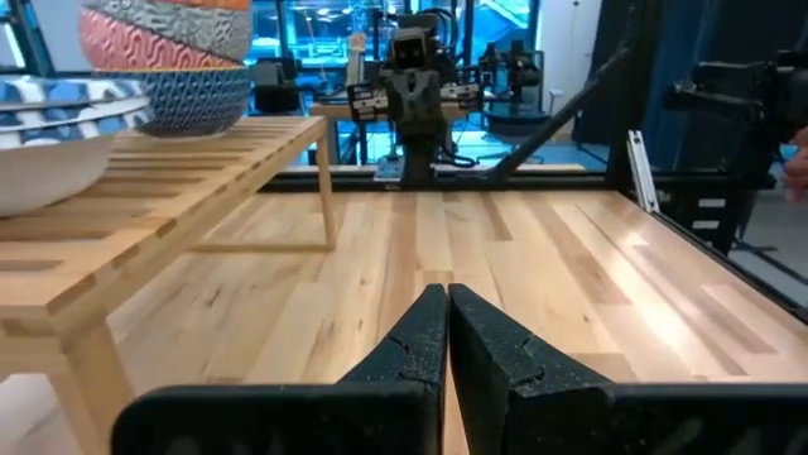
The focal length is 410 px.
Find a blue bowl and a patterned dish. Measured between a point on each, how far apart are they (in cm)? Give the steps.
Blue bowl: pixel (200, 96), depth ≈ 31.7 cm
Patterned dish: pixel (211, 29), depth ≈ 30.2 cm
Offset across the image ≈ 4.8 cm
Depth offset = 31.7 - 30.2 = 1.5 cm
Total distance = √(offset across the image² + depth offset²) = √(4.8² + 1.5²) = 5.0 cm
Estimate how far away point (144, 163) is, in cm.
27.2
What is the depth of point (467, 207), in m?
0.681
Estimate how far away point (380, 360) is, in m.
0.065
